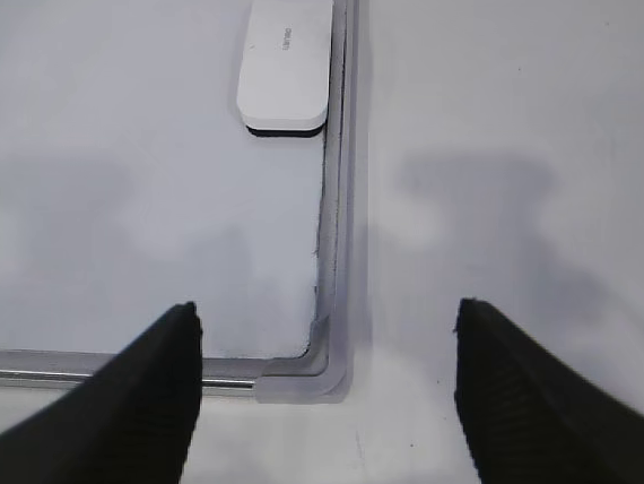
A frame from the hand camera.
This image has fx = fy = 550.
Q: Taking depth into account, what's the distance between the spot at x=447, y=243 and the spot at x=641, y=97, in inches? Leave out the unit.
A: 8
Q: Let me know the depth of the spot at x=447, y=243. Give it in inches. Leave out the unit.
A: 14
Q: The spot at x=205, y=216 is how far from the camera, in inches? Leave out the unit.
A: 14
